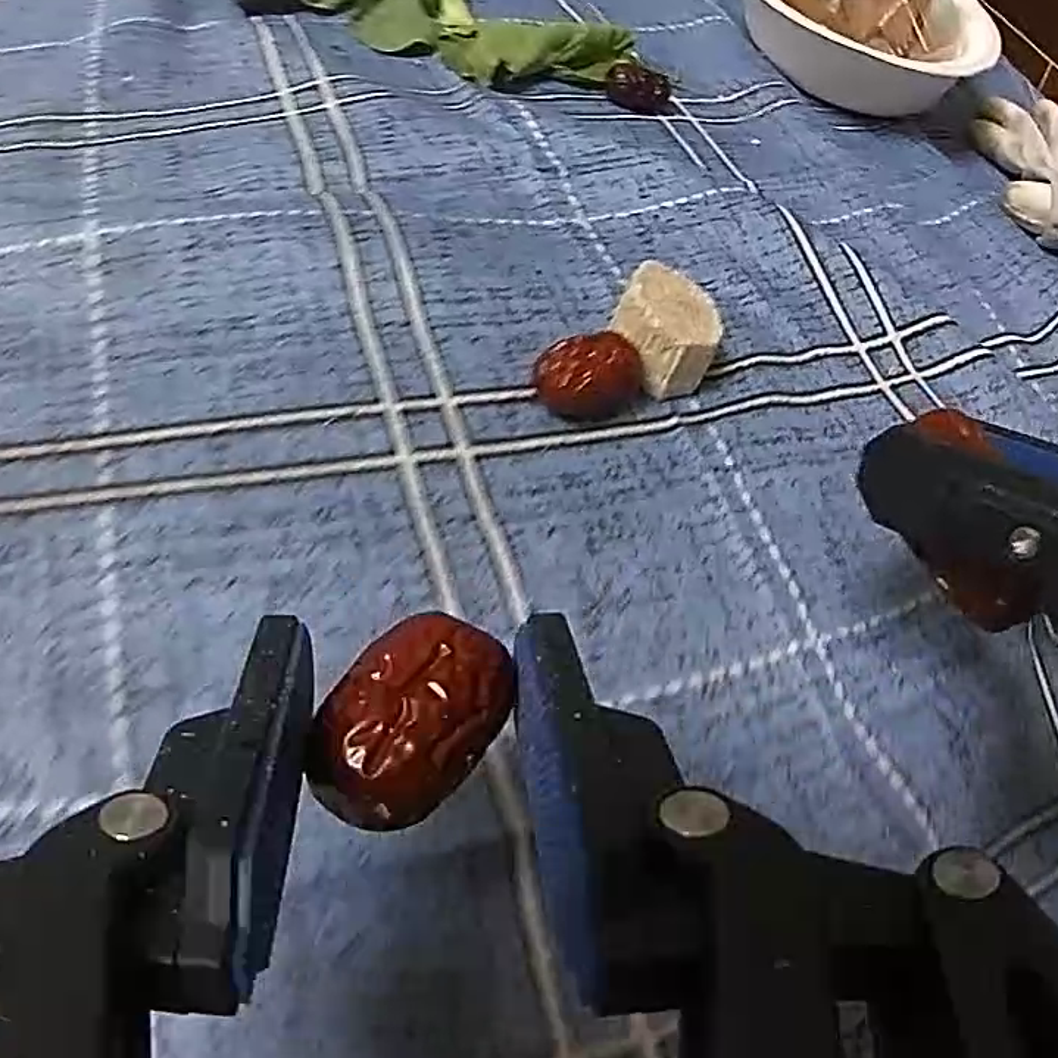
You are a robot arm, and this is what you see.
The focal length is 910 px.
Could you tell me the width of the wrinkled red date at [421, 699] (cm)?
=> 2.0 cm wide.
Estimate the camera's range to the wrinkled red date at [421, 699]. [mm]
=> Roughly 108 mm.
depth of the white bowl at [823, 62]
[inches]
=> The depth is 14.0 in.
